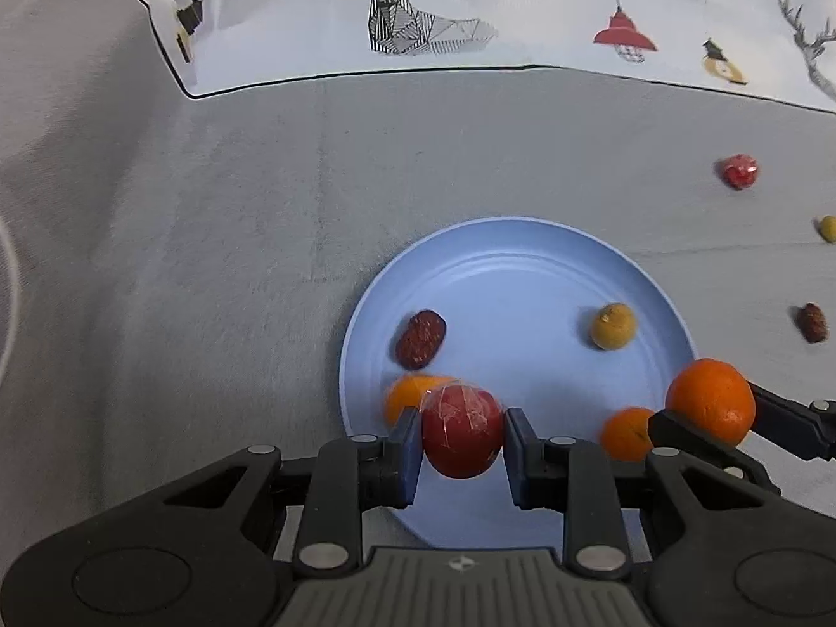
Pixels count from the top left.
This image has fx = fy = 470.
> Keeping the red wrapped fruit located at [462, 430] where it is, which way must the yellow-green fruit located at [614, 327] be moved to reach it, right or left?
left
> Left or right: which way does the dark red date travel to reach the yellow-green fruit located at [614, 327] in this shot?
right
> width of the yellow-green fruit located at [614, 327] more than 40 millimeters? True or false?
false
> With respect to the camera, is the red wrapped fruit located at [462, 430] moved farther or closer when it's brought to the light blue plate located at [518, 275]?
farther
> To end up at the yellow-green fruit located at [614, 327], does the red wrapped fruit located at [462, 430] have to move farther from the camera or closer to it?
farther
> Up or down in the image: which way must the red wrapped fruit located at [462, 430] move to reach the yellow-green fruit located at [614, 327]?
up
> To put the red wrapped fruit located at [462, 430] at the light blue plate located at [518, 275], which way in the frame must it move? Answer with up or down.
up
